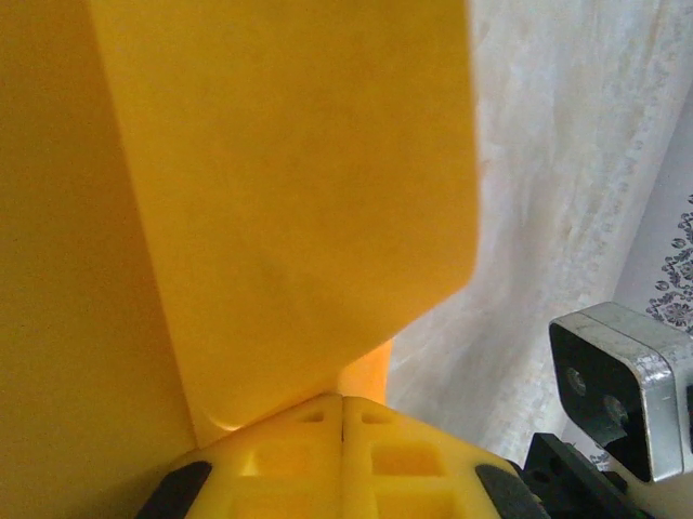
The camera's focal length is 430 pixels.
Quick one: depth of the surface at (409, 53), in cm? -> 7.6 cm
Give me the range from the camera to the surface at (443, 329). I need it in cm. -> 13.2 cm
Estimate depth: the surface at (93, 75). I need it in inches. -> 1.6 in
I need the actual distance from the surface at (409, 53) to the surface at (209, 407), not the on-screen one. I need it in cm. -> 6.9 cm
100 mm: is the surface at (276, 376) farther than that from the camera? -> nope
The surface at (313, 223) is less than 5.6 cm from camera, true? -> nope
